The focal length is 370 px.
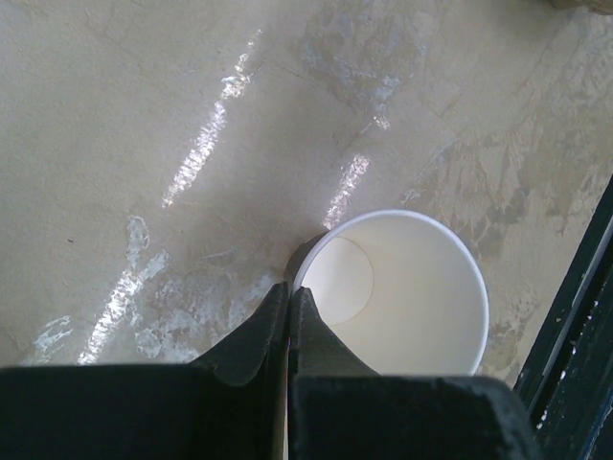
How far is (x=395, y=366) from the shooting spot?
0.622 feet

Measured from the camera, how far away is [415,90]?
0.276 meters

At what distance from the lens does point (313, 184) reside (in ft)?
0.857

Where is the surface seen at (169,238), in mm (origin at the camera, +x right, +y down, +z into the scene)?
(-92, 3, 239)

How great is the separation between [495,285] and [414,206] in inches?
4.03

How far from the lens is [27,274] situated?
219 millimetres

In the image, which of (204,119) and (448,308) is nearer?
(448,308)

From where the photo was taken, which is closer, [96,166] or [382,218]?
[382,218]

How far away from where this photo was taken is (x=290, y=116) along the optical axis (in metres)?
0.253

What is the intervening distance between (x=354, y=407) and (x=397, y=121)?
0.268m

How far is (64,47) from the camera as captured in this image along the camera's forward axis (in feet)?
0.705

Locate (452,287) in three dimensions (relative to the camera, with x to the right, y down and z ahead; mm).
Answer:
(65, 25, 173)

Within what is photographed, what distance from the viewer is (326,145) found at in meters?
0.261

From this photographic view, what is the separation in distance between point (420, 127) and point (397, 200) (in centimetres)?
5.7

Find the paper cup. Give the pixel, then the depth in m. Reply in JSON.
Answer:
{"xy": [402, 287], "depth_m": 0.209}

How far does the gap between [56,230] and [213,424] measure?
0.758 feet

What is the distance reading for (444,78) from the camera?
281 mm

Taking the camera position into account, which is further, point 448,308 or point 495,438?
point 448,308
